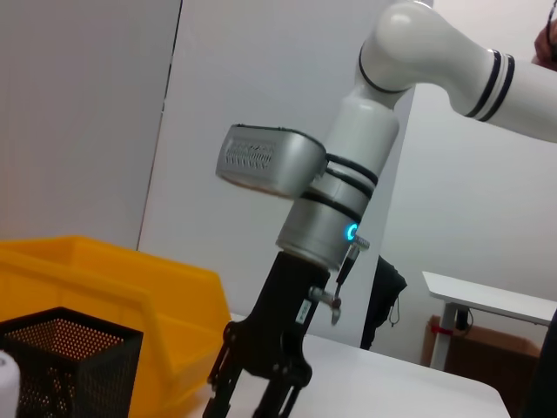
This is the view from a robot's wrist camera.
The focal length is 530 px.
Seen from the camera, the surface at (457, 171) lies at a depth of 2.63 m.
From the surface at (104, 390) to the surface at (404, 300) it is 2.64 m.
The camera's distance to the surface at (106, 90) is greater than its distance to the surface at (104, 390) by 0.41 m.
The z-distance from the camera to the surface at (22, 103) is 0.59 m.
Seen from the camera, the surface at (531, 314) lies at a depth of 1.89 m.
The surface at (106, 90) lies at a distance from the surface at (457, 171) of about 2.20 m.
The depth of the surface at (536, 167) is 2.54 m.
